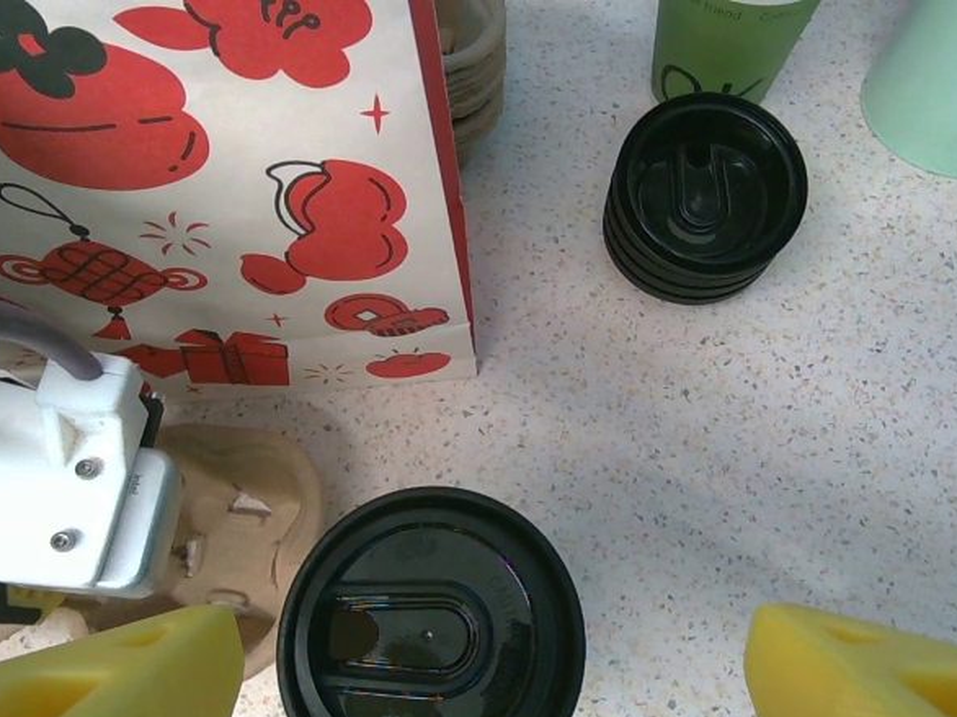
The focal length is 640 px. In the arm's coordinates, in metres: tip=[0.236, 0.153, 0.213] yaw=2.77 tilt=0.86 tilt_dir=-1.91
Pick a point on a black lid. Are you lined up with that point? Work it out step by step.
Black lid: pixel (433, 639)
Where the gripper would land if lowered straight down: (505, 652)
Gap right in the image ≈ -0.020 m
Gap up in the image ≈ 0.004 m
Image right, in the arm's axes = (cos(yaw), sin(yaw)) = (cos(2.77), sin(2.77)) = (-0.932, 0.363)
Image up, in the arm's axes = (-sin(yaw), cos(yaw)) = (-0.363, -0.932)
Move = gap right * image right + gap up * image up = -0.020 * (-0.932, 0.363) + 0.004 * (-0.363, -0.932) = (0.017, -0.011) m
New position = tip + move = (0.236, 0.153) + (0.017, -0.011) = (0.253, 0.142) m
Distance to move = sqrt(0.017^2 + (-0.011)^2) = 0.02025 m
Lined up (within 0.02 m)? 0.02025 >= 0.02, so no
